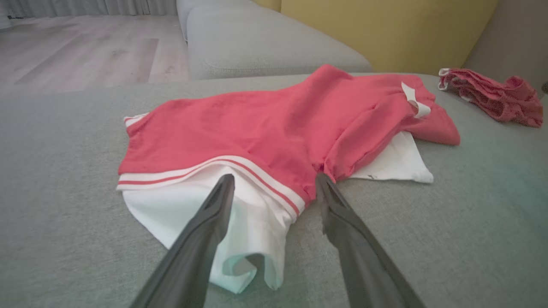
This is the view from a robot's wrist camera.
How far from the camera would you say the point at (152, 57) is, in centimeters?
148.6
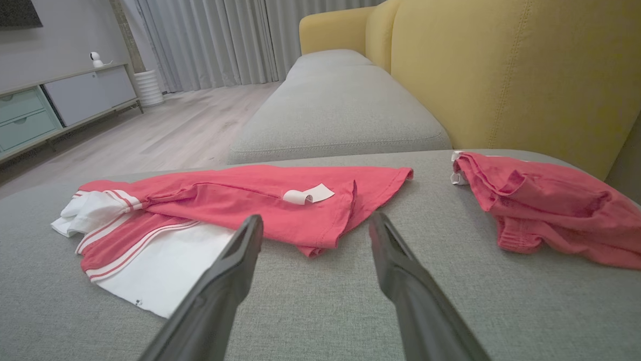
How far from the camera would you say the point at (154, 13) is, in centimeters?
334.5
